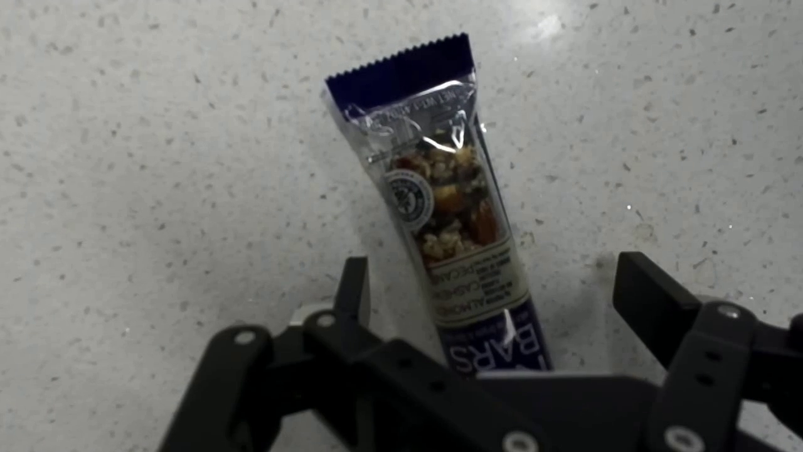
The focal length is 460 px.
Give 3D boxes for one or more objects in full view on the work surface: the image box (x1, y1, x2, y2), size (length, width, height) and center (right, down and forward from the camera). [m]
- nut bar in wrapper: [327, 35, 551, 375]; [0.113, 0.044, 0.020]; [0.015, -0.001, 0.157] m

